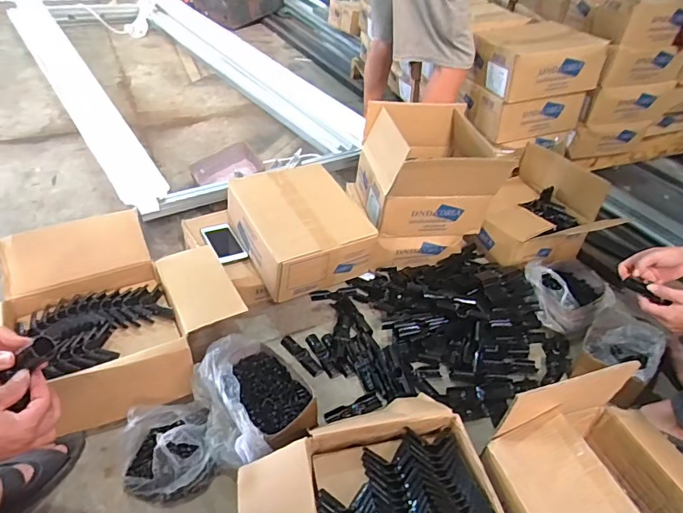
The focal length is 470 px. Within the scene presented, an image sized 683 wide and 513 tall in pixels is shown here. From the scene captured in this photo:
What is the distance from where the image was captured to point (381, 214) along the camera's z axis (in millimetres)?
1217

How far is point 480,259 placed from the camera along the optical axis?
1.442m

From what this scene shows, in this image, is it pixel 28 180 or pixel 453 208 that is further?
pixel 28 180

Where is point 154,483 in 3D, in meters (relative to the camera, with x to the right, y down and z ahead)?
(-0.318, 0.387, 0.801)

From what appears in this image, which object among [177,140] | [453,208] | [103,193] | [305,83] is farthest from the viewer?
[305,83]

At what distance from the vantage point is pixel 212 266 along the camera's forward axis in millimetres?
1108

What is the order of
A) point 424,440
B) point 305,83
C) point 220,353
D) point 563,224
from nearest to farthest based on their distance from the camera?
point 424,440 < point 220,353 < point 563,224 < point 305,83

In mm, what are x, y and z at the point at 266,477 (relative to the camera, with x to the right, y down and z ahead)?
(-123, 360, 766)

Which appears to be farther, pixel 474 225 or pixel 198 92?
pixel 198 92

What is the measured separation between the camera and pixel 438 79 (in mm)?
1422

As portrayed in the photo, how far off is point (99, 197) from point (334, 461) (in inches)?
46.81

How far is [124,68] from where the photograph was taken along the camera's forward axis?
94.93 inches

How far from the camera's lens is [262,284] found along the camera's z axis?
3.764 feet

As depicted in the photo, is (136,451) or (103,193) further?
(103,193)

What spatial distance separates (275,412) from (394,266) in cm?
57.8

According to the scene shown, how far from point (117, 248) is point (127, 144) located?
0.521 m

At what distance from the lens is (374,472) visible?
31.33 inches

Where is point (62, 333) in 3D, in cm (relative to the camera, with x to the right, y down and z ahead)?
(-57.8, 16.0, 97.8)

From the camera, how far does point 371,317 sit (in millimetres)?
1179

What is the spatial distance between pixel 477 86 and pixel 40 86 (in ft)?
6.477

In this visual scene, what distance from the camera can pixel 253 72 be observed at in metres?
2.348

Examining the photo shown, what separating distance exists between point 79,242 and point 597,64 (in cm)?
143.9

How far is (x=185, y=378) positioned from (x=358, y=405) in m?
0.365
